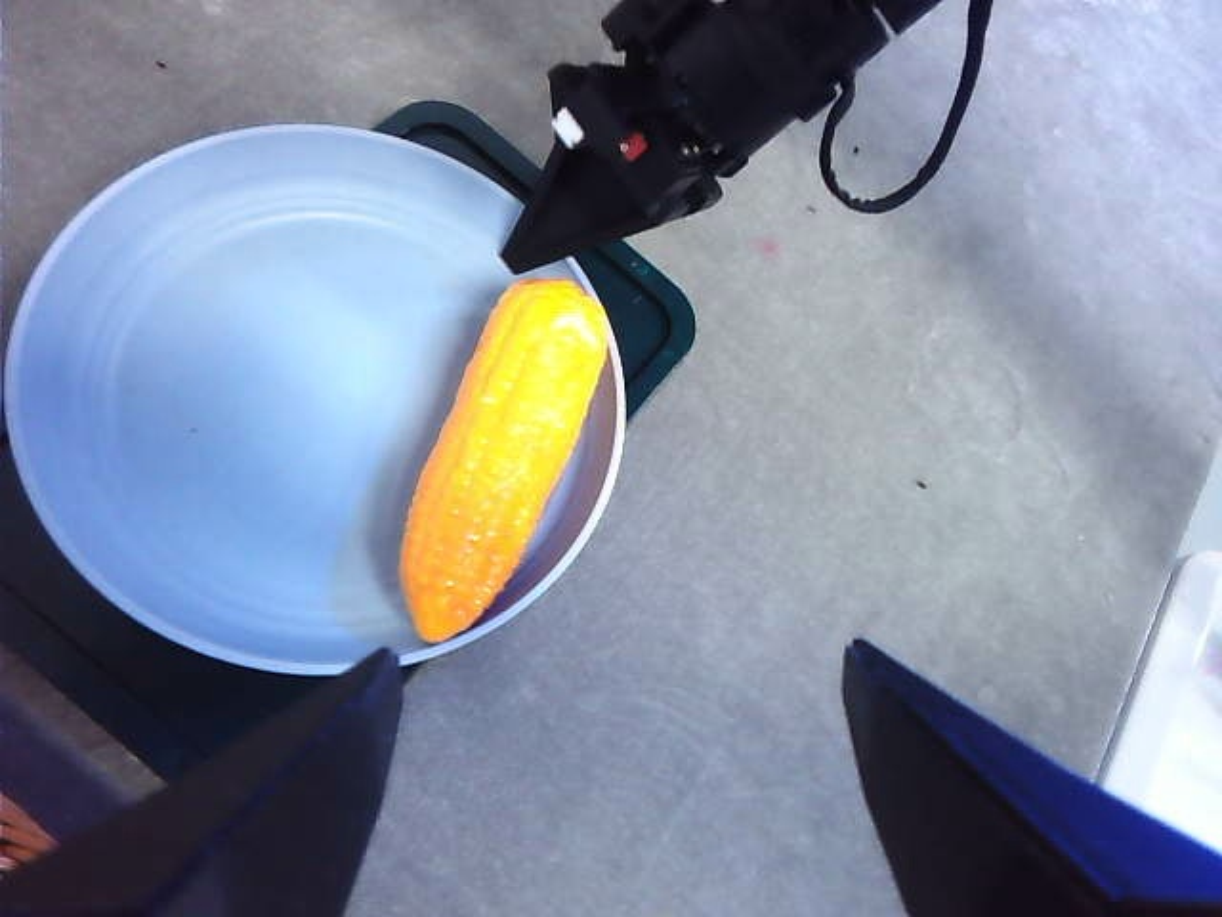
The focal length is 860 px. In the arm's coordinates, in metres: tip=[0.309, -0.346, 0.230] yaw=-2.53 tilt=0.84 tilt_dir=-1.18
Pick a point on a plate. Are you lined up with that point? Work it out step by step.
Plate: pixel (249, 329)
Going straight down, the gripper lands at: (492, 800)
Gap right in the image ≈ -0.103 m
Gap up in the image ≈ 0.164 m
Image right, in the arm's axes = (cos(yaw), sin(yaw)) = (cos(-2.53), sin(-2.53)) = (-0.819, -0.574)
Image up, in the arm's axes = (-sin(yaw), cos(yaw)) = (0.574, -0.819)
Move = gap right × image right + gap up × image up = -0.103 × (-0.819, -0.574) + 0.164 × (0.574, -0.819) = (0.178, -0.075) m
New position = tip + move = (0.309, -0.346) + (0.178, -0.075) = (0.487, -0.421) m
Length of the move = √(0.178² + (-0.075)²) = 0.193 m
Lined up (within 0.02 m)? 0.193 ≥ 0.02, so no
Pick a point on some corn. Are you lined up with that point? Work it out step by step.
Corn: pixel (506, 440)
Going straight down, the gripper lands at: (492, 800)
Gap right in the image ≈ -0.007 m
Gap up in the image ≈ 0.106 m
Image right, in the arm's axes = (cos(yaw), sin(yaw)) = (cos(-2.53), sin(-2.53)) = (-0.819, -0.574)
Image up, in the arm's axes = (-sin(yaw), cos(yaw)) = (0.574, -0.819)
Move = gap right × image right + gap up × image up = -0.007 × (-0.819, -0.574) + 0.106 × (0.574, -0.819) = (0.067, -0.083) m
New position = tip + move = (0.309, -0.346) + (0.067, -0.083) = (0.376, -0.429) m
Length of the move = √(0.067² + (-0.083)²) = 0.107 m
Lined up (within 0.02 m)? 0.107 ≥ 0.02, so no
